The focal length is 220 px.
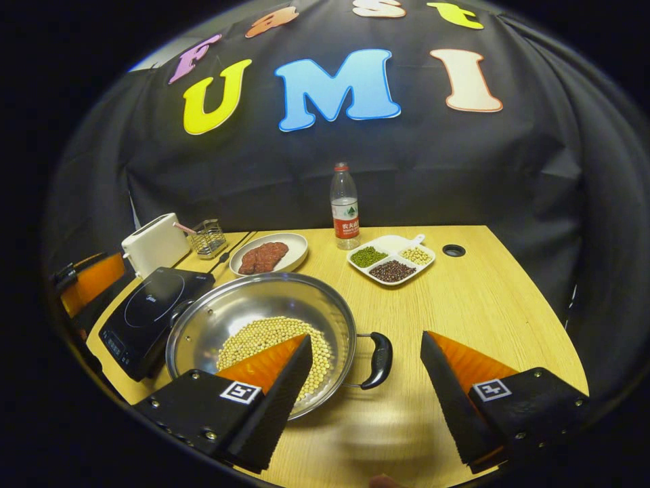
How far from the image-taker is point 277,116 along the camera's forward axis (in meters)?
0.522

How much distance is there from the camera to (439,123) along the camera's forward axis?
1.354 ft

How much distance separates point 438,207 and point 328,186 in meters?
0.315

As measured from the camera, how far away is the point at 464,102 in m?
0.351

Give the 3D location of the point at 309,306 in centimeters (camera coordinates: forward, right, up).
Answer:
(31.4, -2.5, -10.6)

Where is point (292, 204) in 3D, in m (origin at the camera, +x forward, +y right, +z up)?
(0.650, -0.103, 0.137)

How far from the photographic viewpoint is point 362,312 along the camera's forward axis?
0.328 meters

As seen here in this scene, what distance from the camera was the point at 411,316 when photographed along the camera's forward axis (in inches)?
11.58

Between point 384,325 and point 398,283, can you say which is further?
point 398,283

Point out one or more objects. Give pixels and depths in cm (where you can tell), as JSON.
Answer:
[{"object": "plate", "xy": [294, 251]}, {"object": "pot", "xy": [227, 311], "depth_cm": 32.4}, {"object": "water bottle", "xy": [344, 207]}, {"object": "small wire holder", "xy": [208, 238]}, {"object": "induction cooktop", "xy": [146, 318]}, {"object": "tabletop", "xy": [452, 249], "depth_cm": 42.7}]

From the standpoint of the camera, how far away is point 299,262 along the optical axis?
1.550ft

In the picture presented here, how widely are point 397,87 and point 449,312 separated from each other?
59.9 centimetres

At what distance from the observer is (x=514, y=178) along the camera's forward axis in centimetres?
39.3

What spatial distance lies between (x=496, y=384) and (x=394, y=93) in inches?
24.94

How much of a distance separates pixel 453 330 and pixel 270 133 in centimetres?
69.2

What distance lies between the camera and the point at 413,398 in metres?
0.172

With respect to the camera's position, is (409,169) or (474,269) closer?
(474,269)

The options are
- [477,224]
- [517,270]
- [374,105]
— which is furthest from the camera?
[477,224]
